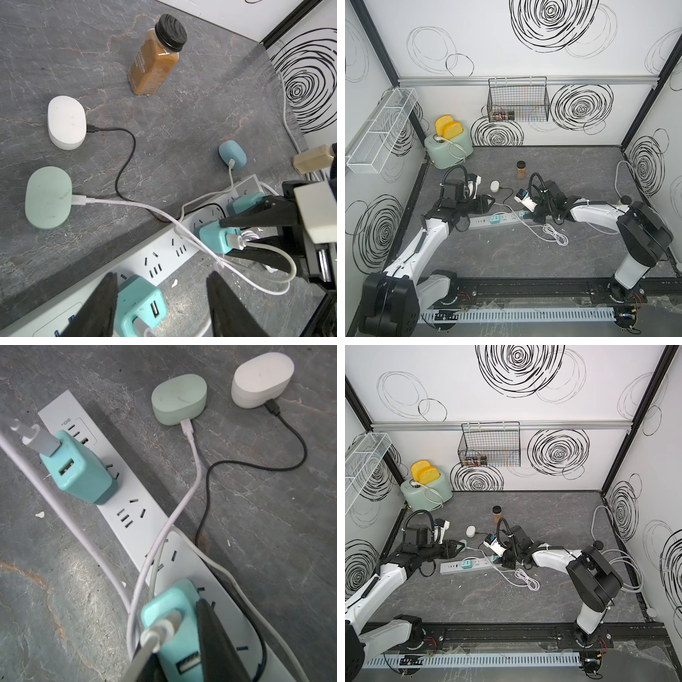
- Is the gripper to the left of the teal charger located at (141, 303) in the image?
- No.
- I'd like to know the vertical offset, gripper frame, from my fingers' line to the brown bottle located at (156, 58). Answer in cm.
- Looks like 9.9 centimetres up.
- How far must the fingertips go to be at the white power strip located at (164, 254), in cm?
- Around 15.1 centimetres, I'd say.
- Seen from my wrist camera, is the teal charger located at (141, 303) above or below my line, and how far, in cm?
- Shift 8.6 centimetres down to line up.
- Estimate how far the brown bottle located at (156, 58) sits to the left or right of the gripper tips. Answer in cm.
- My estimate is 0.6 centimetres left.
